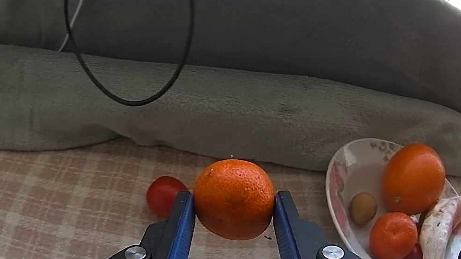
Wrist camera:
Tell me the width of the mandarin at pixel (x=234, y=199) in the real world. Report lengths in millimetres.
32 millimetres.
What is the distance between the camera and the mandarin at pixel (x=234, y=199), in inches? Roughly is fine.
4 inches.
